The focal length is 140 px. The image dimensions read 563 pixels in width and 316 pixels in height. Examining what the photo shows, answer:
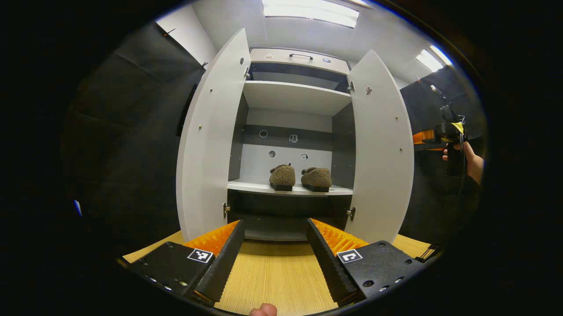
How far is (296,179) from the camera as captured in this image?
80.0 centimetres

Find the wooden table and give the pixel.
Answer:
[272, 281]

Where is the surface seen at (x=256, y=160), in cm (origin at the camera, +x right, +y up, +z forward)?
(-13.9, -1.2, 79.1)

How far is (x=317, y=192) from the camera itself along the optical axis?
48.7 cm

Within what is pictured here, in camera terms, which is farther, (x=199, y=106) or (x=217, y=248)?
(x=199, y=106)

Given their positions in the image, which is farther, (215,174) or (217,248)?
(215,174)

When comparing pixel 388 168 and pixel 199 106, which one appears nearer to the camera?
pixel 199 106

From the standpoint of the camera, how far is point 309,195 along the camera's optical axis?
74.6 cm

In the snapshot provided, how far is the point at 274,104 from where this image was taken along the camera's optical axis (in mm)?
734

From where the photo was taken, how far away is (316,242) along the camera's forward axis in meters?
0.111

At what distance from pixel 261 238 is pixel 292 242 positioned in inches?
9.15

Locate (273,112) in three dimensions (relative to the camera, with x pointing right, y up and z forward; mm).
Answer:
(-43, 314, 793)

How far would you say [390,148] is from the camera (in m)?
0.328

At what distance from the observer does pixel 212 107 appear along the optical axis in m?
0.290

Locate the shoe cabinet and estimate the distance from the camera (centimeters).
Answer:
[290, 57], 56.1 centimeters

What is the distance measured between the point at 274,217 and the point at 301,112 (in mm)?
697

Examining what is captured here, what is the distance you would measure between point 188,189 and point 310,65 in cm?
78.0

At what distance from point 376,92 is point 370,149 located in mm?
248

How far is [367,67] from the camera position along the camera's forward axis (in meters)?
0.380
